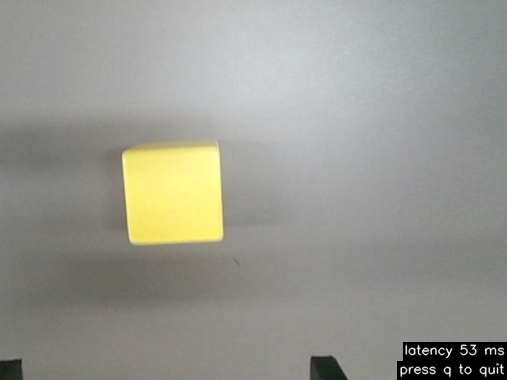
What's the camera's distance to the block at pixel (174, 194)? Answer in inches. 9.7
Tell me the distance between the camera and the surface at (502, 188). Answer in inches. 12.1
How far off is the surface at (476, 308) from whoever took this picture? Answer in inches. 12.6
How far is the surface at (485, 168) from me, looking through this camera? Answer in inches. 12.0
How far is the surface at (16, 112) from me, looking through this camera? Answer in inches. 10.9
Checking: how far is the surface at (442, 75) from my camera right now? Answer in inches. 11.5
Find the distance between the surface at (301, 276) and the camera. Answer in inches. 12.1
